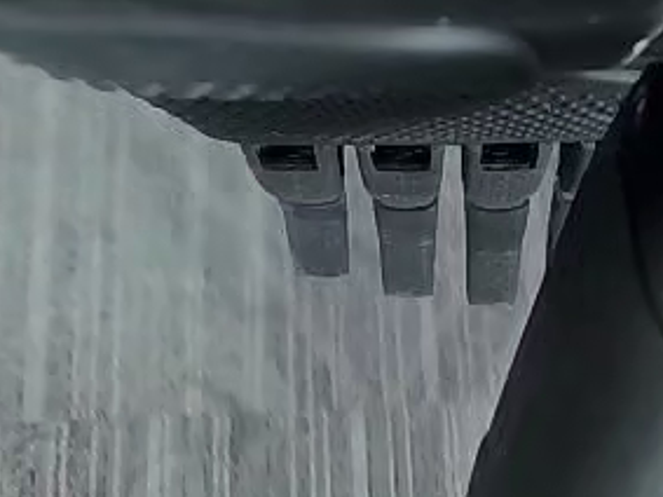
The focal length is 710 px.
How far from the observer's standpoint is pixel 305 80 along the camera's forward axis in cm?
6.7

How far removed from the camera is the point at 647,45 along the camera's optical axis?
2.30 inches

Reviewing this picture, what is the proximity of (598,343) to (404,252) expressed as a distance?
0.100m

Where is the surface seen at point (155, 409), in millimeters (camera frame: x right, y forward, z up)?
(-130, 574, -122)

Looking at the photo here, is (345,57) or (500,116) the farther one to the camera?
(500,116)

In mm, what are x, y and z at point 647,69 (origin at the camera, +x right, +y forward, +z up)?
(30, 64, 17)

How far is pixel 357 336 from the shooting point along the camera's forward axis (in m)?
0.603

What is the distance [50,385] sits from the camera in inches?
22.42

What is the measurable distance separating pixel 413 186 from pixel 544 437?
0.232 ft

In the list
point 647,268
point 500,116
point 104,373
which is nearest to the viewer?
point 647,268

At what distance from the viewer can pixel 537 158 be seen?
0.357 ft

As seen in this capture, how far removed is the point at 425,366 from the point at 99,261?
271mm

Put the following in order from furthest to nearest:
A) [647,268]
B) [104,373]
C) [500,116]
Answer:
[104,373], [500,116], [647,268]

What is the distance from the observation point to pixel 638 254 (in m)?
0.059

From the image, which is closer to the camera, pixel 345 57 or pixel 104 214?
pixel 345 57

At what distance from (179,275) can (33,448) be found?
0.158 meters

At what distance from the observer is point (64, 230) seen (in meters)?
0.593

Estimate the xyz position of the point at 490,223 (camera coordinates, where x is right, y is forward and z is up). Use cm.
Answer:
(3.2, 13.8, 0.5)

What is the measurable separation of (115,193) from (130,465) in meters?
0.209

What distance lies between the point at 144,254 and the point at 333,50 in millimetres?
553

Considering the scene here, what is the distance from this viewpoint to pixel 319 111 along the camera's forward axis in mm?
86

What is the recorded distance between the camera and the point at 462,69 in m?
0.063
